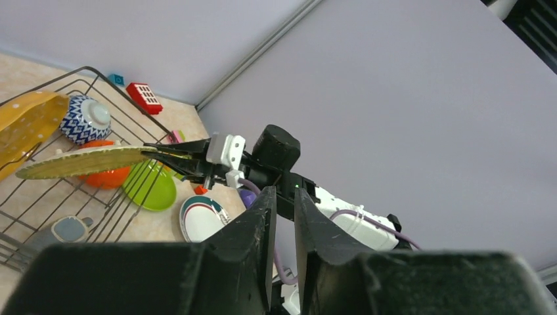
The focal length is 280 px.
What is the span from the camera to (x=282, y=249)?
3.329 ft

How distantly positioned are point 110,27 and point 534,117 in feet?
3.57

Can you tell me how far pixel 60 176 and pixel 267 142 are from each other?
0.32 meters

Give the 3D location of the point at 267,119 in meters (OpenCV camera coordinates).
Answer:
(-0.057, -0.139, 1.045)

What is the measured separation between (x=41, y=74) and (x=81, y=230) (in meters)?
0.46

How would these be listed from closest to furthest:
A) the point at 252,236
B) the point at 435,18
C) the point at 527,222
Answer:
the point at 252,236 < the point at 527,222 < the point at 435,18

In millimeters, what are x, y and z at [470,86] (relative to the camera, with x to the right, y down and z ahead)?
(515, -196, 772)

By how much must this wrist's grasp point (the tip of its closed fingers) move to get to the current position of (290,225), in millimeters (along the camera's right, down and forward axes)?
(26, 220, 852)

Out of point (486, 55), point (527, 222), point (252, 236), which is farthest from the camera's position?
point (486, 55)

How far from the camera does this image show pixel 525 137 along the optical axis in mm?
716

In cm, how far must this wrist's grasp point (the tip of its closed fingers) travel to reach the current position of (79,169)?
41.8

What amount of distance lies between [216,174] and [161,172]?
40.5cm

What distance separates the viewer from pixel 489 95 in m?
0.75

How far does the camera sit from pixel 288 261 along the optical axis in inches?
39.43

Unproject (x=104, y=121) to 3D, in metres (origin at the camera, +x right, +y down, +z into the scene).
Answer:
(-0.388, -0.079, 0.609)

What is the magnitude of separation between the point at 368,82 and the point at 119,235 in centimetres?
78.9

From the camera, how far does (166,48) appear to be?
84.2 cm

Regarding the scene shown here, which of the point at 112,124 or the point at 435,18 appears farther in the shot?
the point at 435,18

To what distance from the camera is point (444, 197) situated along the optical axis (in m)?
0.79

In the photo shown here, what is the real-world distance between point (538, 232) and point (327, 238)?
2.927ft

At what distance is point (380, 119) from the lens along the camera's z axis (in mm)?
874

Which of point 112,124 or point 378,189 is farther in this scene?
point 378,189

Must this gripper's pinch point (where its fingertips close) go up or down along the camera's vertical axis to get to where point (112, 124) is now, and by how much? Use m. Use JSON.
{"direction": "up", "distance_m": 0.105}

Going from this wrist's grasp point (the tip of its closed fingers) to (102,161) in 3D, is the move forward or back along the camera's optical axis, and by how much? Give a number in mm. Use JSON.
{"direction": "forward", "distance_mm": 282}

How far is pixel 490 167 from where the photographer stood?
0.75m

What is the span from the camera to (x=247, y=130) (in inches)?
42.65
